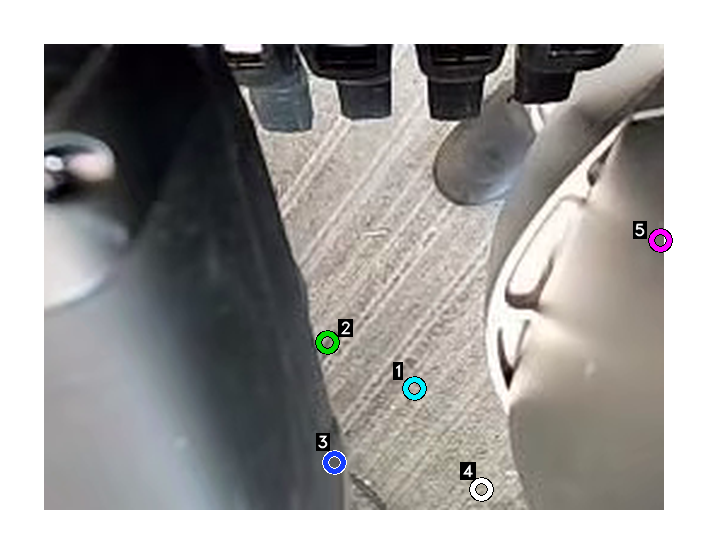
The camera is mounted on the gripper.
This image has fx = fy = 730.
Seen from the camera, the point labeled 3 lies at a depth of 81 mm.
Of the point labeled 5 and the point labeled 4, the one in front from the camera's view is the point labeled 5.
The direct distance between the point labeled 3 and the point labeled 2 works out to 559 mm.
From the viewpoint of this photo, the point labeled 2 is 638 mm away.
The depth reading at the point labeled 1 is 627 mm.
